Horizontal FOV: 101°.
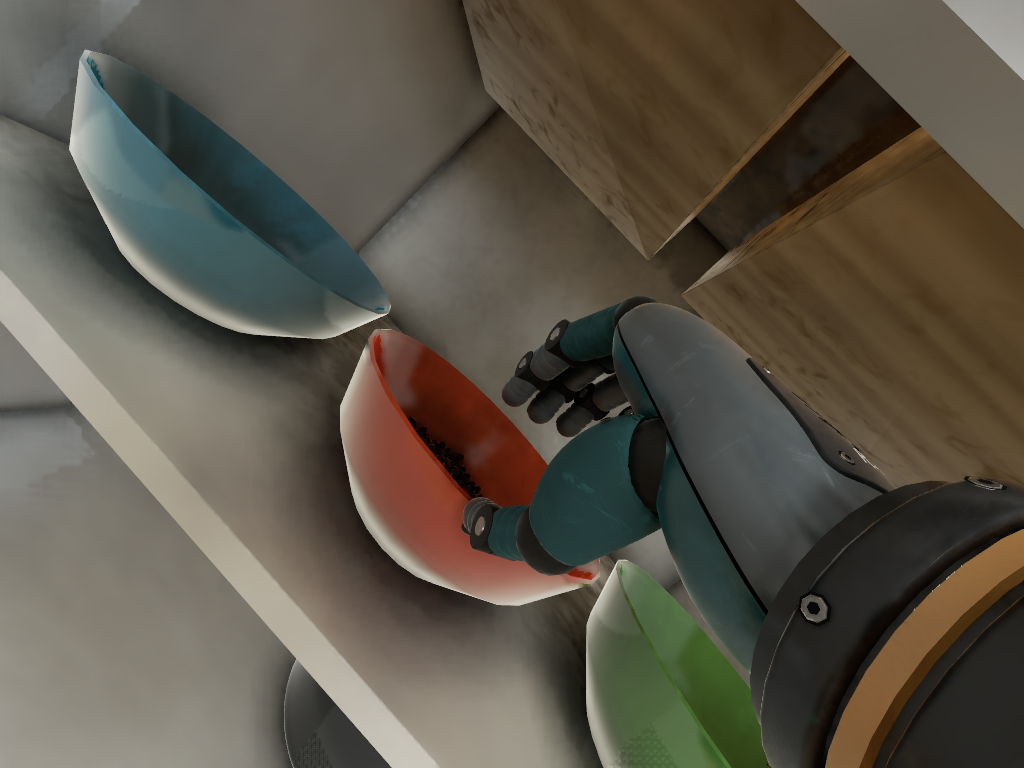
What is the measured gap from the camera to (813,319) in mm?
359

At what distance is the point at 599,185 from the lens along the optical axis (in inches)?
20.10

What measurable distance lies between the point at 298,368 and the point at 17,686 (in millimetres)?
315

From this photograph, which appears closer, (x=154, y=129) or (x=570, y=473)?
(x=570, y=473)

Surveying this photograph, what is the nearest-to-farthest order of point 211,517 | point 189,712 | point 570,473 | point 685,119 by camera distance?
point 570,473 < point 211,517 < point 685,119 < point 189,712

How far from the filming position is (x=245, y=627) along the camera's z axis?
0.478 metres

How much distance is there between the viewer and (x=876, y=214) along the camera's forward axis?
0.233 metres

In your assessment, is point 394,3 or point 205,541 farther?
point 394,3

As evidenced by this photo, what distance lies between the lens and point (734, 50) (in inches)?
8.96

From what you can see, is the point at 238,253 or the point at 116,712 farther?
the point at 116,712

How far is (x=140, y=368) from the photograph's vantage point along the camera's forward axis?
20.7 centimetres

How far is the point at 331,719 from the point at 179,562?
245 mm

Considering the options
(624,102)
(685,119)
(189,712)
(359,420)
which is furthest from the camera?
(189,712)

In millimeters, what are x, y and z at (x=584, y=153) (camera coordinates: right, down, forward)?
(82, -261, 477)

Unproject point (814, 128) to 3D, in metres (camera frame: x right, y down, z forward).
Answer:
(0.268, -0.226, 0.373)

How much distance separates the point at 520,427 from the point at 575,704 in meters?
0.426

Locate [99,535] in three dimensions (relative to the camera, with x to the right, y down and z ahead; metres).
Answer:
(-0.422, 0.155, 0.431)

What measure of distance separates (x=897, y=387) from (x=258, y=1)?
582mm

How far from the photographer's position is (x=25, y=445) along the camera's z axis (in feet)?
1.439

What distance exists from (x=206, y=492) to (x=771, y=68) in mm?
343

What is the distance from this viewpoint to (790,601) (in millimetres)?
61

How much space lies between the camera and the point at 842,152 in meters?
0.369

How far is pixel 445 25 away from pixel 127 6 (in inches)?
11.96
